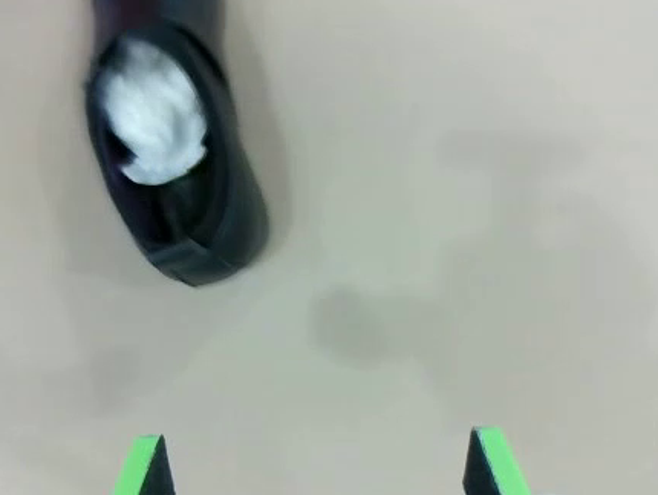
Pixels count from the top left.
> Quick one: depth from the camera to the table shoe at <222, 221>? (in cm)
25 centimetres
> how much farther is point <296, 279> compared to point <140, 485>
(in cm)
23 centimetres
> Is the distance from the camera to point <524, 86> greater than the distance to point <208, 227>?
yep
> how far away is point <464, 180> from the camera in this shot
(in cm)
32 centimetres
